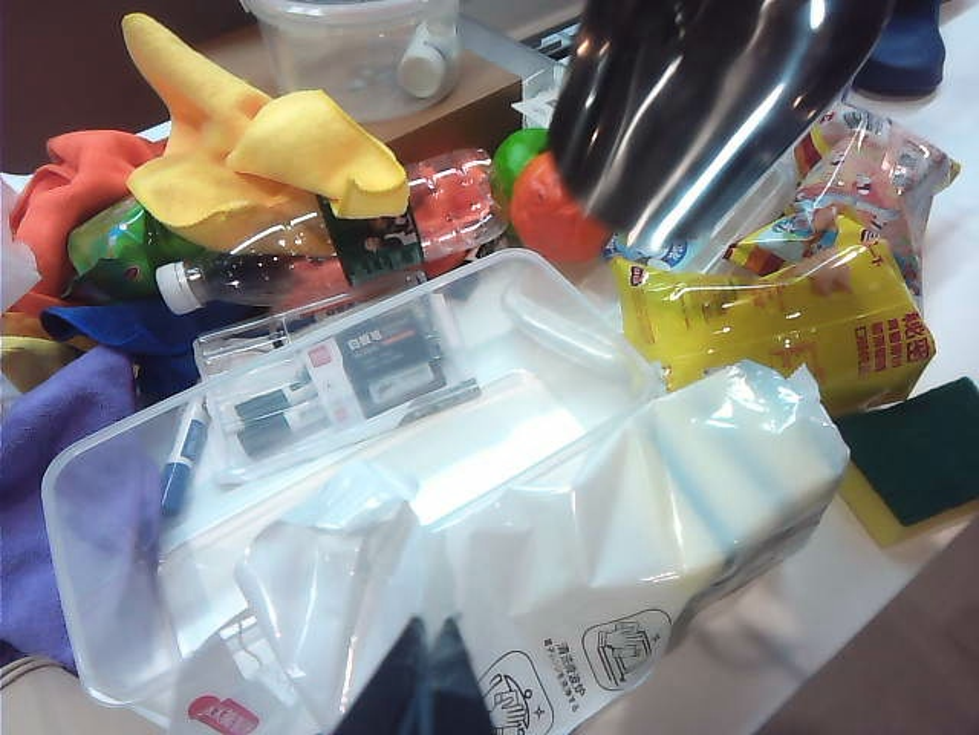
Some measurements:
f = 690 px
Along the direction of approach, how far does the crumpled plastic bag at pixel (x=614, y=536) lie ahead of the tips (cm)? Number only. 15.2
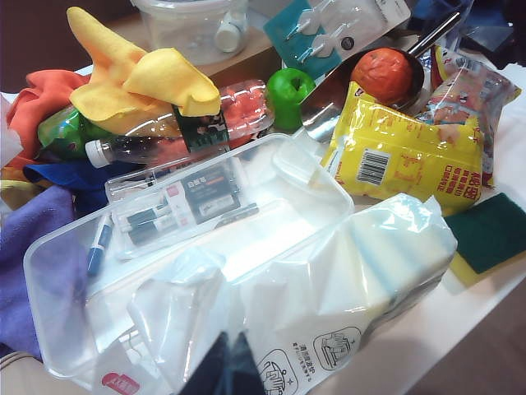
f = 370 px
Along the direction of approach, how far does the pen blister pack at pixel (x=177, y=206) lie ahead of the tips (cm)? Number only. 33.1
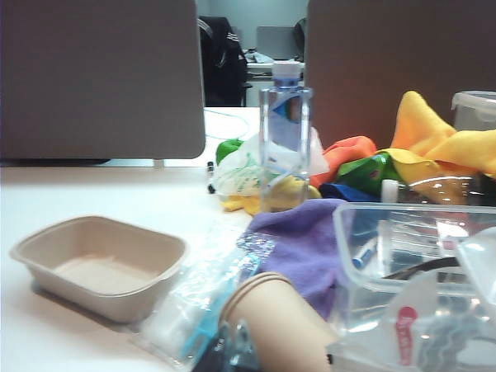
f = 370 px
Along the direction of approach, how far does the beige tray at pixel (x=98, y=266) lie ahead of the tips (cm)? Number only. 28.1
